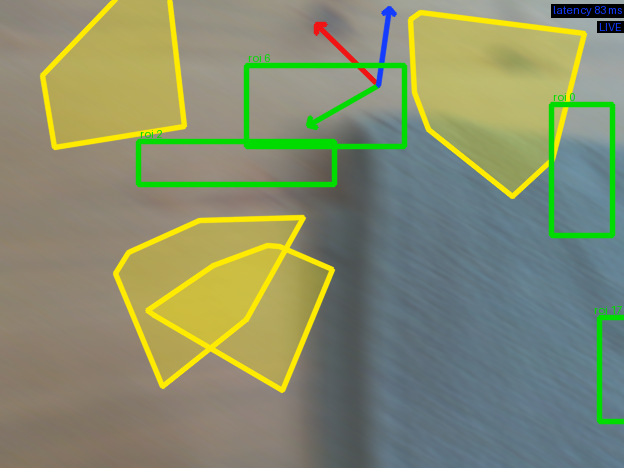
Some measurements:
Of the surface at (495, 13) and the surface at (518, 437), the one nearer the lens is the surface at (518, 437).
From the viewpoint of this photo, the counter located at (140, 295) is 6.8 in away.
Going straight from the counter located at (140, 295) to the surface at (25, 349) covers 1.3 in.
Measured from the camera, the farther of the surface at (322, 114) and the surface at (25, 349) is the surface at (322, 114).
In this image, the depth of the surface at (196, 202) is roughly 7.2 in.
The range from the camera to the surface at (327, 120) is 8.1 in.
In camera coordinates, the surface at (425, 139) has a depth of 7.8 in.
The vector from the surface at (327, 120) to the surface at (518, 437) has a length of 4.7 in.
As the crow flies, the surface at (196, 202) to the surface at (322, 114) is 2.1 in.
